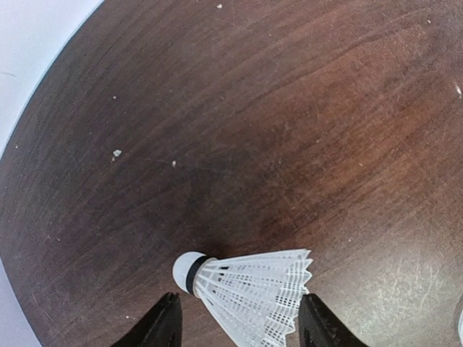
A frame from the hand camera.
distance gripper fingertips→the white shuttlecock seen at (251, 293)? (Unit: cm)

1.6 cm

